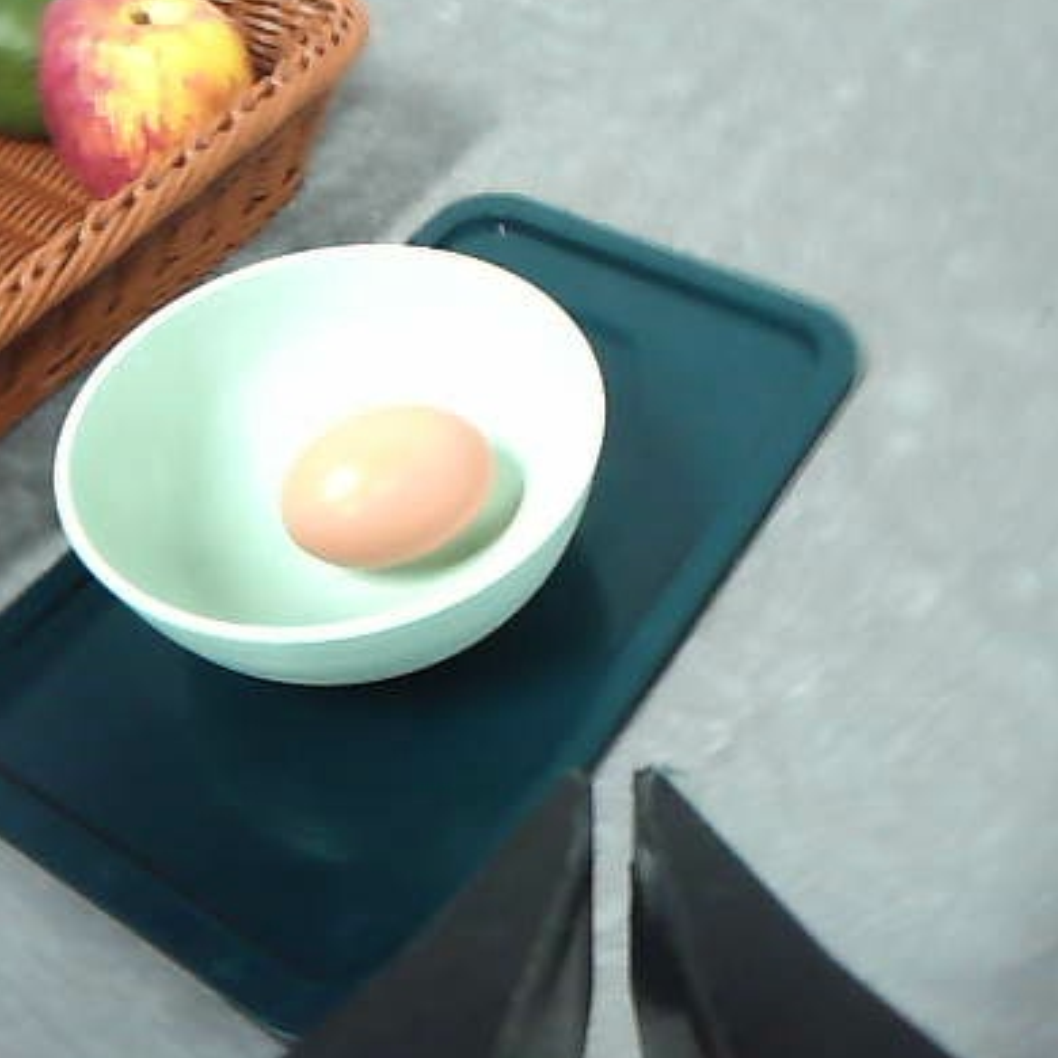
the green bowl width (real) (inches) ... 5.1
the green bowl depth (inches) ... 13.2
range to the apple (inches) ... 15.9
